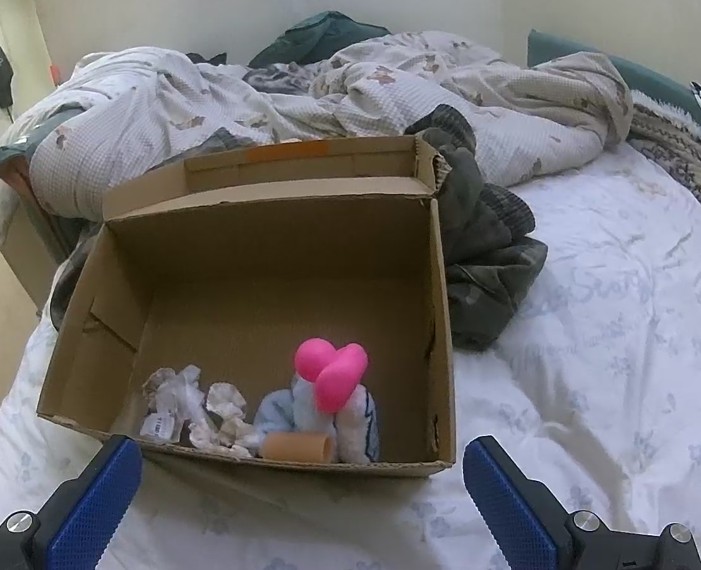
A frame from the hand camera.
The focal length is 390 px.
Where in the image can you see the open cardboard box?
<259, 246>
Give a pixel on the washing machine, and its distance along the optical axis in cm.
no washing machine in this image
